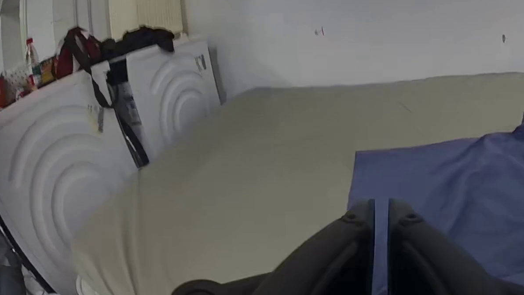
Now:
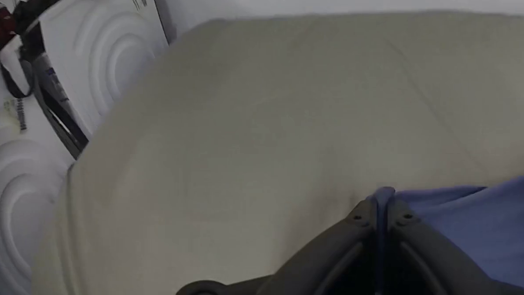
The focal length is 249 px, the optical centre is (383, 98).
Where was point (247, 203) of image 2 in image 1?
[297, 185]
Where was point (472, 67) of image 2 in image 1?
[458, 110]
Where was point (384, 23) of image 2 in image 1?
[395, 89]
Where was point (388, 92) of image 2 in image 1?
[394, 128]
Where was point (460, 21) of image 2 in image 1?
[455, 82]
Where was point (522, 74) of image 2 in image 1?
[499, 111]
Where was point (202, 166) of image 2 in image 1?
[264, 168]
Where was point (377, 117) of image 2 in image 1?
[385, 141]
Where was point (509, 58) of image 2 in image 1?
[490, 102]
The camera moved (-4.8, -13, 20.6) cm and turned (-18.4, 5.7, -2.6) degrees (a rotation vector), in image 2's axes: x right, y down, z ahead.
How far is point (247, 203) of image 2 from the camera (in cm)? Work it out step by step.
Match in image 1: (297, 185)
Lens distortion: too large to triangulate
Depth ≈ 29.4 cm
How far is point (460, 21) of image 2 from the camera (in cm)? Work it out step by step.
Match in image 1: (455, 82)
Lens distortion: too large to triangulate
Depth ≈ 85.1 cm
